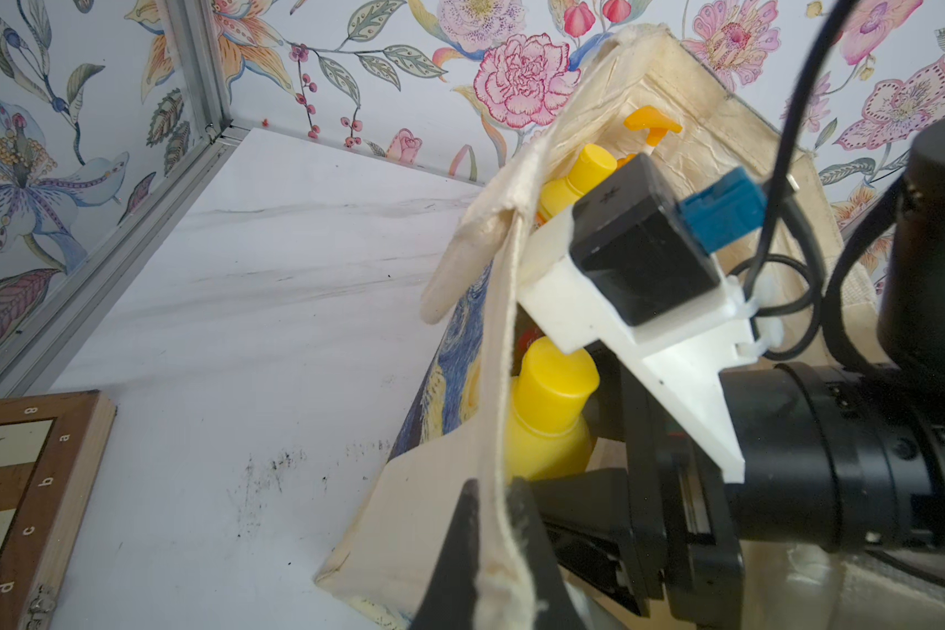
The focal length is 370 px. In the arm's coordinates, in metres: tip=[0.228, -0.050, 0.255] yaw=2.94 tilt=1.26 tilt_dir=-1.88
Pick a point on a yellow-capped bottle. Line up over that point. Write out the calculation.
Yellow-capped bottle: at (549, 438)
Spot straight below the gripper: (391, 614)
Gap right in the image ≈ 0.026 m
Gap up in the image ≈ 0.028 m
Image right, in the arm's axes = (cos(yaw), sin(yaw)) = (cos(2.94), sin(2.94)) = (-0.980, 0.200)
Image up, in the arm's axes = (-sin(yaw), cos(yaw)) = (-0.200, -0.980)
Move = gap right * image right + gap up * image up = 0.026 * (-0.980, 0.200) + 0.028 * (-0.200, -0.980) = (-0.031, -0.022) m
New position = tip + move = (0.228, -0.050) + (-0.031, -0.022) = (0.197, -0.072) m
Length of the move = sqrt((-0.031)^2 + (-0.022)^2) = 0.038 m
Lined up before the move (within 0.02 m)? 0.038 >= 0.02, so no
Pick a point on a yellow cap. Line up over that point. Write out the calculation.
Yellow cap: at (556, 385)
Spot straight below the gripper: (391, 614)
Gap right in the image ≈ 0.020 m
Gap up in the image ≈ 0.036 m
Image right, in the arm's axes = (cos(yaw), sin(yaw)) = (cos(2.94), sin(2.94)) = (-0.980, 0.200)
Image up, in the arm's axes = (-sin(yaw), cos(yaw)) = (-0.200, -0.980)
Move = gap right * image right + gap up * image up = 0.020 * (-0.980, 0.200) + 0.036 * (-0.200, -0.980) = (-0.027, -0.031) m
New position = tip + move = (0.228, -0.050) + (-0.027, -0.031) = (0.201, -0.081) m
Length of the move = sqrt((-0.027)^2 + (-0.031)^2) = 0.041 m
Lined up before the move (within 0.02 m)? 0.041 >= 0.02, so no
